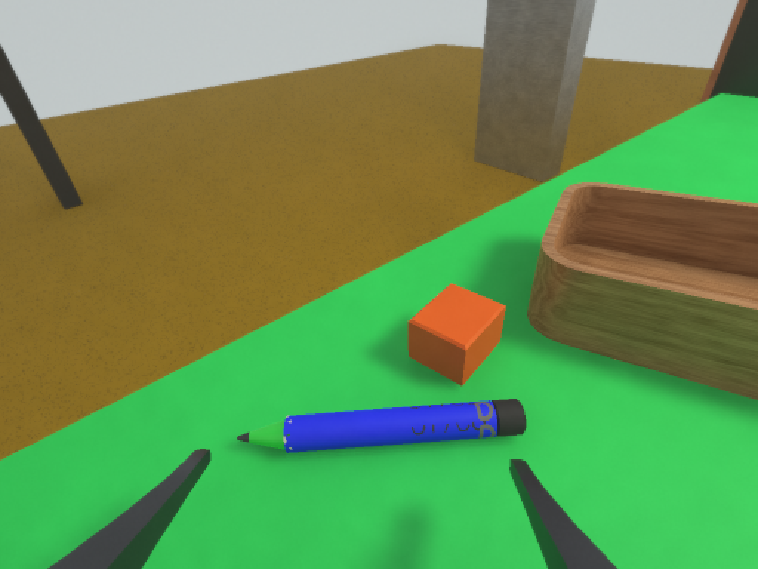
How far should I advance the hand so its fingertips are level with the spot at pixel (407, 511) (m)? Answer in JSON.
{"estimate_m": 0.016}
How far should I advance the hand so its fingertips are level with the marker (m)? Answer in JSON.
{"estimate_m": 0.036}
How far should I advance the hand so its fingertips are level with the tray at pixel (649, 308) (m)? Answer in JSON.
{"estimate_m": 0.066}
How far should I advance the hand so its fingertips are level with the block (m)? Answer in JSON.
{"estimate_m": 0.066}
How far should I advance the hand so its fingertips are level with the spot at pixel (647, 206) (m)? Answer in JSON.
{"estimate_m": 0.150}
